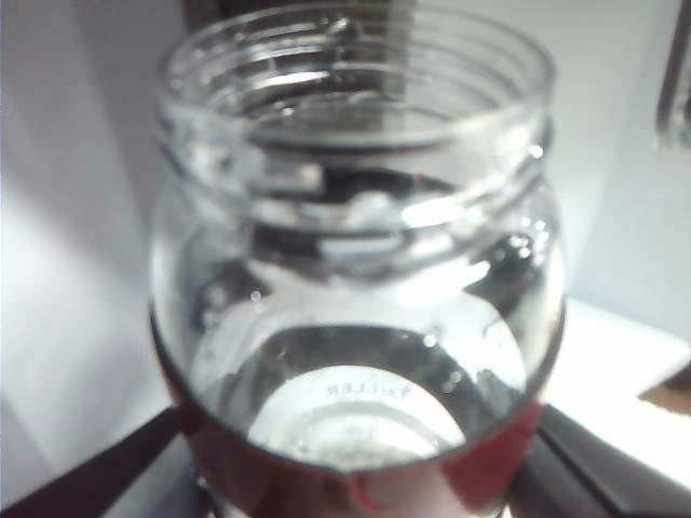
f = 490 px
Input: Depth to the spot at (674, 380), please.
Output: 24.6 cm
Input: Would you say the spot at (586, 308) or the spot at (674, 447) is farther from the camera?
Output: the spot at (586, 308)
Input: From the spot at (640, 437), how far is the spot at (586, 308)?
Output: 6.5 cm
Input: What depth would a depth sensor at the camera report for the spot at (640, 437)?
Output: 22.2 cm
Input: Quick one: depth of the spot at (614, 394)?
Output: 22.5 cm
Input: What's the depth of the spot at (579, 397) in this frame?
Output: 22.4 cm
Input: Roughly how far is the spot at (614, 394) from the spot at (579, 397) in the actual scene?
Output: 1.7 cm
